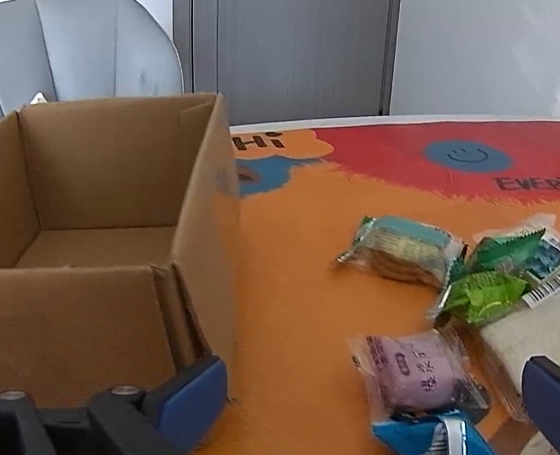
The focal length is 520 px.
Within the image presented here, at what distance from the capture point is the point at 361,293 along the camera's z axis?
0.32 m

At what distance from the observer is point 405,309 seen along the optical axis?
30.3 cm

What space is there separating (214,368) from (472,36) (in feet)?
5.08

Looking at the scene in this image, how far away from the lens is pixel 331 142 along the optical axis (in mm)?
547

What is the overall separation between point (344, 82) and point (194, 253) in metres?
1.98

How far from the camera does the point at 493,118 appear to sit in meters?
0.64

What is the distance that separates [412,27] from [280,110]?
612 mm

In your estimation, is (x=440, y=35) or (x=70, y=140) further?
(x=440, y=35)

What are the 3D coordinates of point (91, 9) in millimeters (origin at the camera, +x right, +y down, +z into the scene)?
(-378, -413, 897)

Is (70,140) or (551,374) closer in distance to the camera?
(551,374)

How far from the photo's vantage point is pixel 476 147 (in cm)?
54.2

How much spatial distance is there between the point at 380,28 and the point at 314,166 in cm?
169.2

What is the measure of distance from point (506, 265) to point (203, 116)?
0.692ft

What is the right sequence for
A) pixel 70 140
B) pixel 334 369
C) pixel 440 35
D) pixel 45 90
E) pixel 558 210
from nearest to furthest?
pixel 334 369 → pixel 70 140 → pixel 558 210 → pixel 45 90 → pixel 440 35

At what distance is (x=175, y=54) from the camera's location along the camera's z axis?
3.100ft

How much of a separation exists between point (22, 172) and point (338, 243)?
236 mm

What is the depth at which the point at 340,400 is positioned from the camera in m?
0.24

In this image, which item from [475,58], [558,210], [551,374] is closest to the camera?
[551,374]

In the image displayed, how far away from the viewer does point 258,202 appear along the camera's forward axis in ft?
1.41

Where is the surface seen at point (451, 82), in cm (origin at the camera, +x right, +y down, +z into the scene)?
(54.7, -48.0, 158.6)

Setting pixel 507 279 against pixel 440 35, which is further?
pixel 440 35

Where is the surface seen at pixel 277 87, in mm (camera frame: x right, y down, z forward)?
(-19, -550, 2012)

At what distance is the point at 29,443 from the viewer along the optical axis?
0.07m
